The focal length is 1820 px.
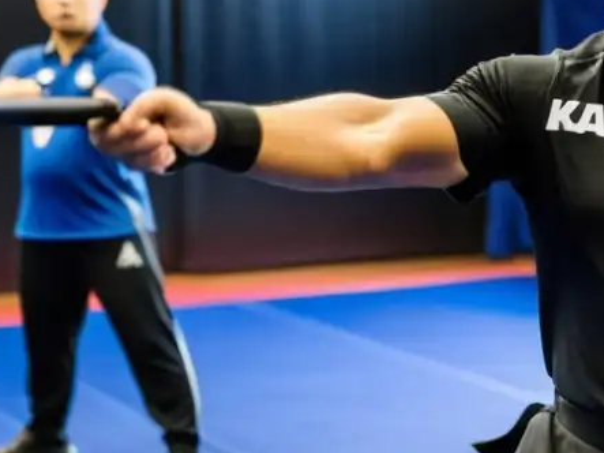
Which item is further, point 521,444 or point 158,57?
point 158,57

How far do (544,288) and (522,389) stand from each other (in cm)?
441

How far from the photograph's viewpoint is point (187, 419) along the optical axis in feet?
20.1

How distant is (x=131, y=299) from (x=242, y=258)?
487 cm

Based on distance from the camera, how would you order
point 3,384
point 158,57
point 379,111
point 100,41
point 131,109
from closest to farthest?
point 131,109 → point 379,111 → point 100,41 → point 3,384 → point 158,57

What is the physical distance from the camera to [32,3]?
1014cm

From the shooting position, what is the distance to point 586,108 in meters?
3.12

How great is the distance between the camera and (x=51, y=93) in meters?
6.04

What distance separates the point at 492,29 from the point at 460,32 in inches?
8.9

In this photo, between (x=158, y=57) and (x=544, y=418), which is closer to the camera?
(x=544, y=418)

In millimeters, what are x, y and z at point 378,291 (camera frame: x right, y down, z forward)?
(422, 358, 10099)

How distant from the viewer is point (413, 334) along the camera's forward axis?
344 inches

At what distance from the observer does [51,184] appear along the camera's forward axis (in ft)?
19.9

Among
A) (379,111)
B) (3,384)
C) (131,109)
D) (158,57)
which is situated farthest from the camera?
(158,57)

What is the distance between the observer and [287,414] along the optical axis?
7128 mm

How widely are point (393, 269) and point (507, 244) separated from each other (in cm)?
75

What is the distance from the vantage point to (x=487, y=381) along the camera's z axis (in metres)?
7.65

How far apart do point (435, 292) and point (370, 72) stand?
165 cm

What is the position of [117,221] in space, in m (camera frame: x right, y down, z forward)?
(-0.61, -0.02, 6.11)

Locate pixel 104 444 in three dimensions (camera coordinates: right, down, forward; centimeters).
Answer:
(-72, 79, 674)

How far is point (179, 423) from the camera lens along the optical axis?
6124 millimetres

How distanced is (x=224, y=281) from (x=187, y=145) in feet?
26.1

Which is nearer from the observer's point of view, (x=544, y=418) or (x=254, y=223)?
(x=544, y=418)
